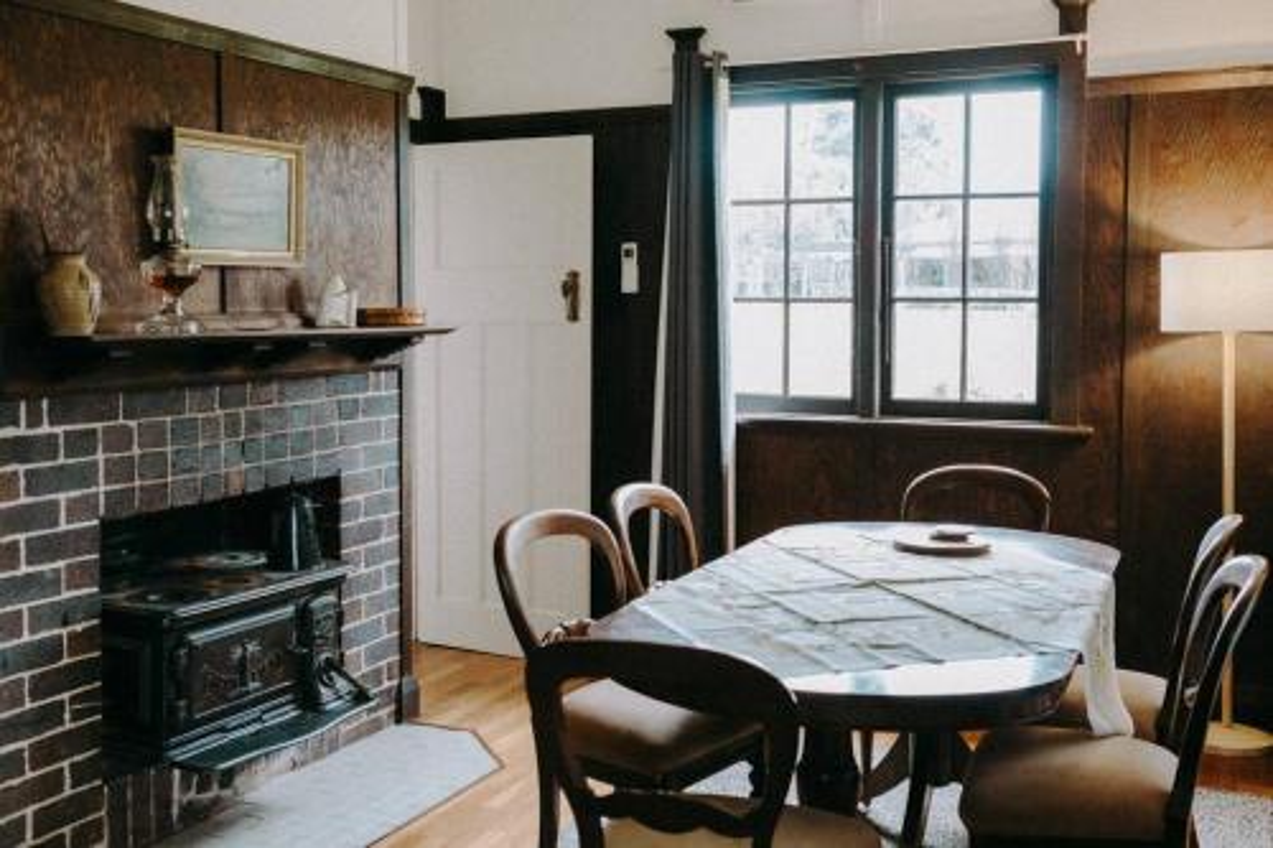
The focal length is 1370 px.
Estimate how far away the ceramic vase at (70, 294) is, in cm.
298.6
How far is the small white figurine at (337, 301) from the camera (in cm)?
394.5
